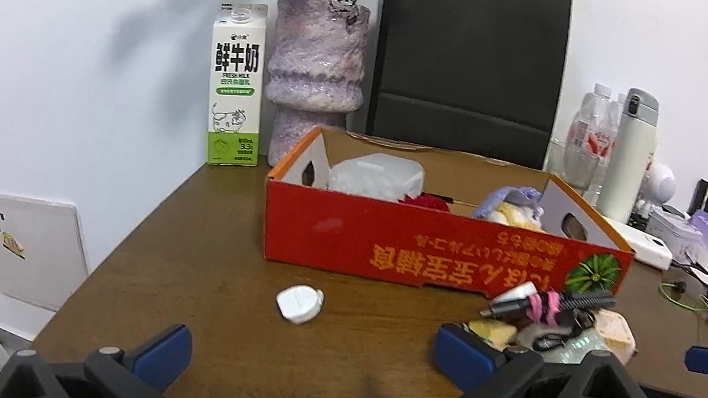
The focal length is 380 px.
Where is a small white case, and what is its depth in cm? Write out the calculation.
Pixel: (299, 304)
Opposite edges: (280, 311), (323, 294)
Apparent span = √((323 - 280)² + (311 - 294)²) = 46 px
Physical span ≈ 3.2 cm
Depth = focal length × physical span / apparent span = 380 × 3.2 / 46 = 26.4 cm
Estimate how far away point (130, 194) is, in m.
0.69
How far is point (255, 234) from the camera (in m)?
0.36
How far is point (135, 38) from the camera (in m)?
0.55
